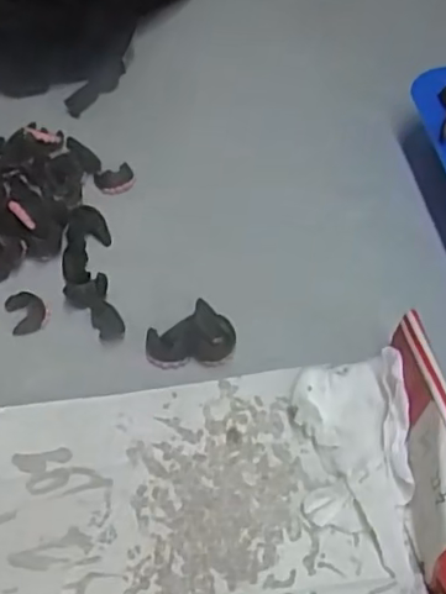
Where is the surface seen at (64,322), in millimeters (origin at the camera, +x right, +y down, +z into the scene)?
(-55, 9, 250)

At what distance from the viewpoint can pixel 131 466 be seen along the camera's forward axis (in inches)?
8.32

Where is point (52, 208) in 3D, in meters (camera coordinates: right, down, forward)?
(-0.064, -0.033, 0.272)

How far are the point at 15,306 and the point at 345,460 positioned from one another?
0.126 meters

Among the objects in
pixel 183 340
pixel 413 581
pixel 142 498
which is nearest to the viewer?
pixel 413 581

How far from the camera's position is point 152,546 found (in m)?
0.196

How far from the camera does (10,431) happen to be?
21.6 centimetres

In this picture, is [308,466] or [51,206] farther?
[51,206]

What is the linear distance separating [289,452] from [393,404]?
34 millimetres

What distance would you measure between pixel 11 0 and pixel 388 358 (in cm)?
22.9

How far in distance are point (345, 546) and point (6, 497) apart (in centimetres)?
9.6

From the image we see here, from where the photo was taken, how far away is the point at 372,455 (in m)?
0.204

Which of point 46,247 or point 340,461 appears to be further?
point 46,247

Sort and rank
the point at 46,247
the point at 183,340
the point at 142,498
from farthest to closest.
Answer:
the point at 46,247 > the point at 183,340 > the point at 142,498

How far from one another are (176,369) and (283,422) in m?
0.040

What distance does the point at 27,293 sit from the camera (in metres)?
0.251

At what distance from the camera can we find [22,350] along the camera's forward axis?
0.793 ft

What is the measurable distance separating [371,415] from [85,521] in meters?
0.089

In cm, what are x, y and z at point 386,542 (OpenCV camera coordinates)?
(4.4, 6.6, 18.9)

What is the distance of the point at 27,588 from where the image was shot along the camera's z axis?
0.188 meters

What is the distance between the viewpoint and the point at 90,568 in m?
0.192

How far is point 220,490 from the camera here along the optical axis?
20.6 cm

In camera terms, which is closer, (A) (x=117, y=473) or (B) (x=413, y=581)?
(B) (x=413, y=581)
